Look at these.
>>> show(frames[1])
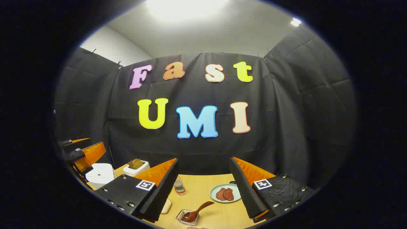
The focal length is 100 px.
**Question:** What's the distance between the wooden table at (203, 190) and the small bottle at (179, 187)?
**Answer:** 16.7 centimetres

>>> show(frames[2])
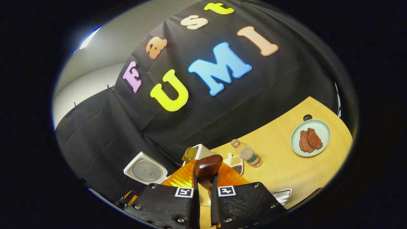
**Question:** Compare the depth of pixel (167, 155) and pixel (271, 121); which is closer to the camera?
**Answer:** pixel (271, 121)

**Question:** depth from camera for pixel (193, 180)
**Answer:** 8.2 centimetres

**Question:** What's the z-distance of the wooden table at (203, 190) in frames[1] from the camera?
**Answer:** 47.7 centimetres

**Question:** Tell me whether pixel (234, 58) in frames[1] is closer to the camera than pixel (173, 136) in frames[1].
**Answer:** no

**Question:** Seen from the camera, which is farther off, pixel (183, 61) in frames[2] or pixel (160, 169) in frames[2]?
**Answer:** pixel (183, 61) in frames[2]

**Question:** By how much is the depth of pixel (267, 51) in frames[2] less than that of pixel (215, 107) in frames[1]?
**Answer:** 44.4 centimetres

